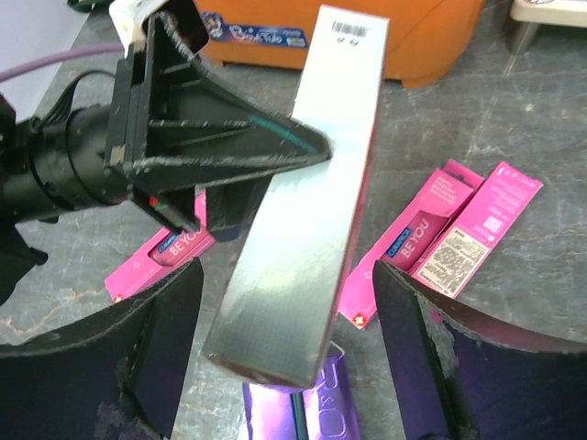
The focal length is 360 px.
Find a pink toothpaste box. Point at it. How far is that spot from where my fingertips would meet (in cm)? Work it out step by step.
Where the fingertips would meet: pixel (287, 270), depth ≈ 14.9 cm
Pink toothpaste box: pixel (459, 251), depth ≈ 30.2 cm
Ahead = object depth - fingertip depth = 30.2 - 14.9 = 15.3 cm
Right of the fingertips ≈ 14.4 cm
Down from the fingertips ≈ 0.6 cm
Total distance = sqrt(ahead^2 + right^2 + down^2) = sqrt(15.3^2 + 14.4^2 + 0.6^2) = 21.0 cm
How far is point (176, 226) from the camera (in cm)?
20.2
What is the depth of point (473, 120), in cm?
36.9
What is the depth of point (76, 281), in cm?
43.3
